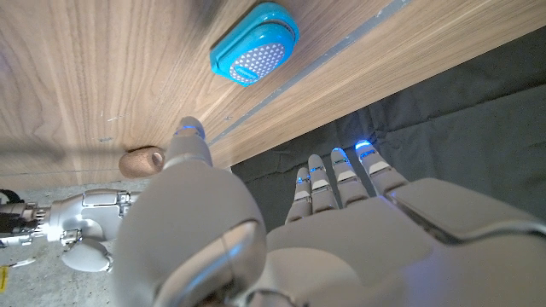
From one end to the other, the phone is roughly 8.2 cm.
The distance between the lens and the phone is 16.5 cm.
